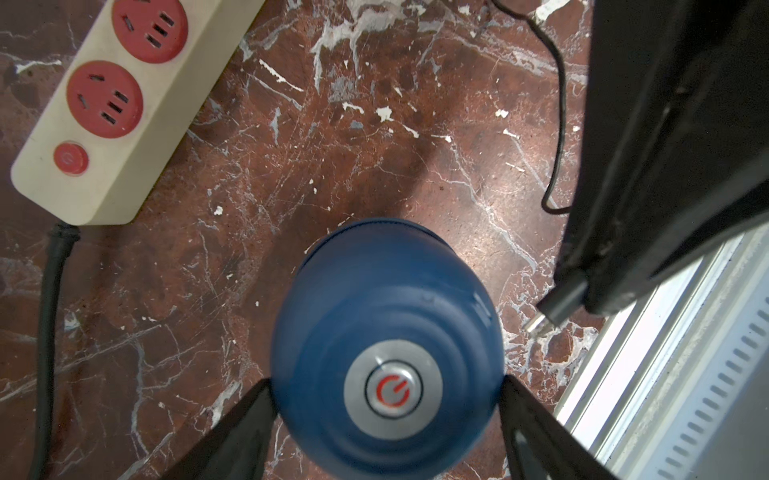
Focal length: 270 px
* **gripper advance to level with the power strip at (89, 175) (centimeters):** 8.3
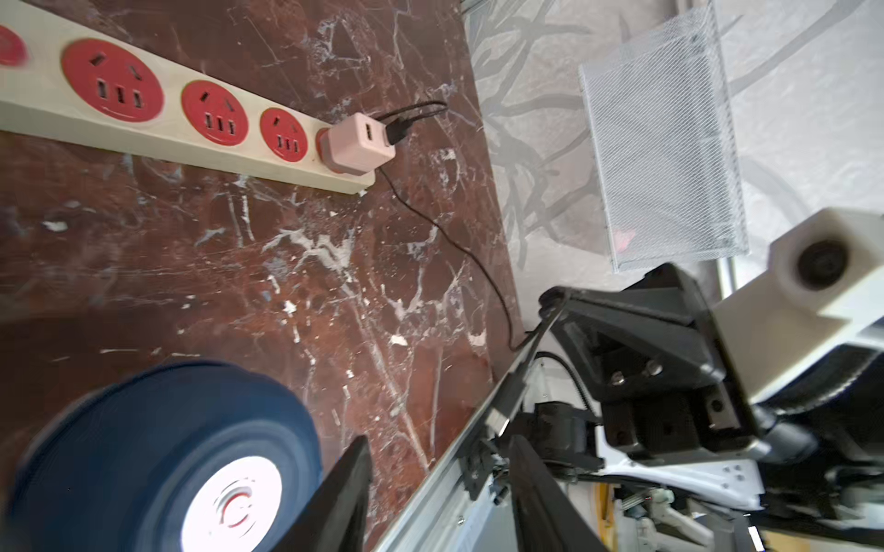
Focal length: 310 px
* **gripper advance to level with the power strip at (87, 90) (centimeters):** 10.7
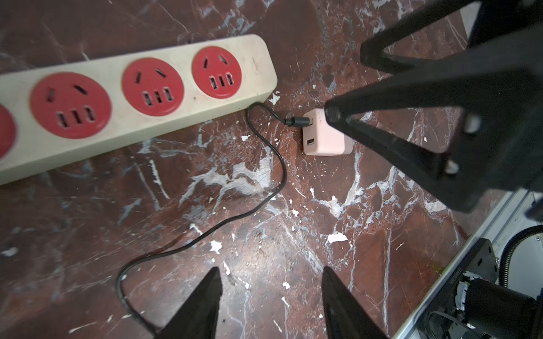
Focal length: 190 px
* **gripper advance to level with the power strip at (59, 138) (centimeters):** 4.3
